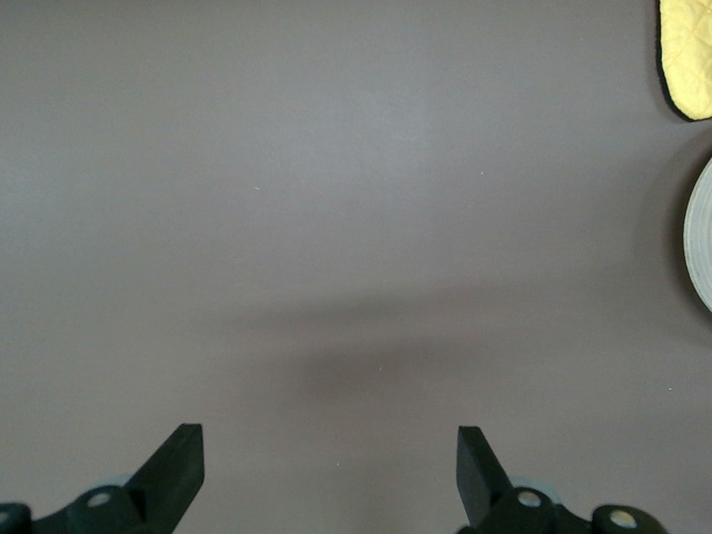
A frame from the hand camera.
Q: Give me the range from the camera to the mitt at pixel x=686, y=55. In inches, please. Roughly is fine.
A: About 20 in.
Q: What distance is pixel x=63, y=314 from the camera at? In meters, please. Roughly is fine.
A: Somewhere near 0.57 m.
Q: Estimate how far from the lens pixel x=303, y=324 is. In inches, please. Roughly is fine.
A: I'd estimate 22 in.
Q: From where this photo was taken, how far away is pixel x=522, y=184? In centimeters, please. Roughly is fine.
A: Pixel x=522, y=184 sits about 53 cm away.
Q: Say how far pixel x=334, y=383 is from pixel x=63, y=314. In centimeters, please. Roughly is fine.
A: I get 37 cm.
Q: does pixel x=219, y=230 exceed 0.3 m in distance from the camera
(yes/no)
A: yes
